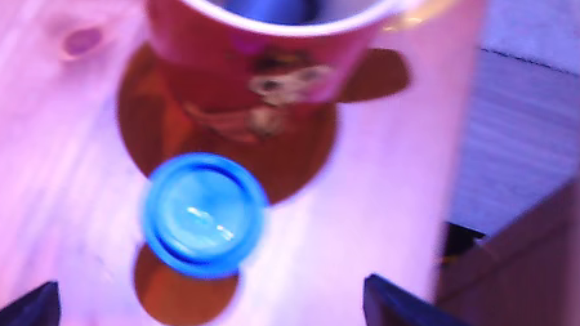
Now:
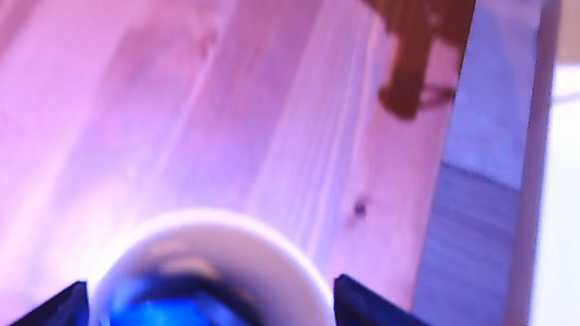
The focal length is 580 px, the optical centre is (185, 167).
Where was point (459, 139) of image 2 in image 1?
[515, 27]
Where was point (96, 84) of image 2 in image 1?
out of view
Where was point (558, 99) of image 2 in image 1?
out of view
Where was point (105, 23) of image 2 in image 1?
out of view
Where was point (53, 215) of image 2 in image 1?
out of view
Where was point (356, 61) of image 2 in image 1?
out of view
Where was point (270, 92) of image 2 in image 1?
out of view
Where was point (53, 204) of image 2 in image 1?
out of view
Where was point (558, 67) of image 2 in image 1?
out of view
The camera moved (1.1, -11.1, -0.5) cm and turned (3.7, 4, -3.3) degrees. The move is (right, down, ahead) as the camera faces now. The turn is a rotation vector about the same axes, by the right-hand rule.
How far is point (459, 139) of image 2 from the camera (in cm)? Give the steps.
Same point in image 1: (515, 27)
Lens distortion: small
Corrected for the turn = (515, 27) rotated by (-3.7, -4, 3.3) degrees = (466, 87)
Parallax in y = 87 − 139 = -52 px
Pixels from centre = 87 − 167 = -80 px
Depth = (focal length × move down − pixels from centre × move ahead) / parallax = (580 × (-11.1) − (-80) × (-0.5)) / (-52) = (-6438 − 40) / (-52) = -6478 / (-52) = 124.6 cm
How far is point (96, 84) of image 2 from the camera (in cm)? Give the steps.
Same point in image 1: out of view, so can't triangulate
Estimated depth ≈ 29.5 cm
